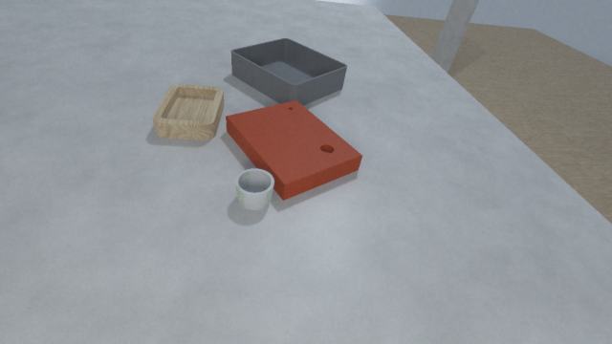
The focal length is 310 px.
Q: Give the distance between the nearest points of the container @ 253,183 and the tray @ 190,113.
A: 3.3 in.
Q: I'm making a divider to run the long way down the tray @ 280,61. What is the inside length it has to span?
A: 4.9 in.
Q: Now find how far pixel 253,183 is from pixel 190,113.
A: 5.3 in.
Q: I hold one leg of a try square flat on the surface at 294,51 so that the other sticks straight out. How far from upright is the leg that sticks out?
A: 90 degrees.
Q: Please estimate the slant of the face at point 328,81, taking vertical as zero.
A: 0 degrees.
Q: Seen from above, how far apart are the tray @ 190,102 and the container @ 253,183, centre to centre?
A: 5.9 in.
